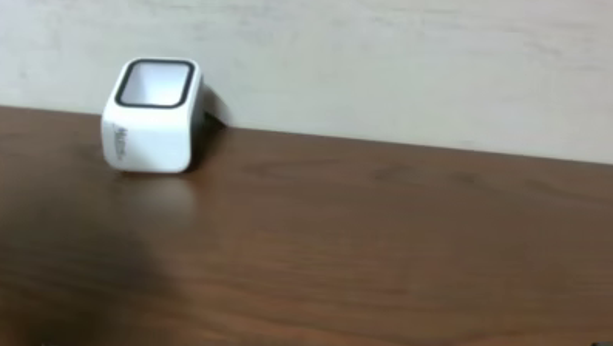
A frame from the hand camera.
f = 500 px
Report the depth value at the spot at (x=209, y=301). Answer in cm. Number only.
34.8
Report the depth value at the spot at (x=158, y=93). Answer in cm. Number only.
52.0
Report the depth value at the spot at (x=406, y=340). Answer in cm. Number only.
31.8
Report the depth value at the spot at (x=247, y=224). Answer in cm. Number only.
43.6
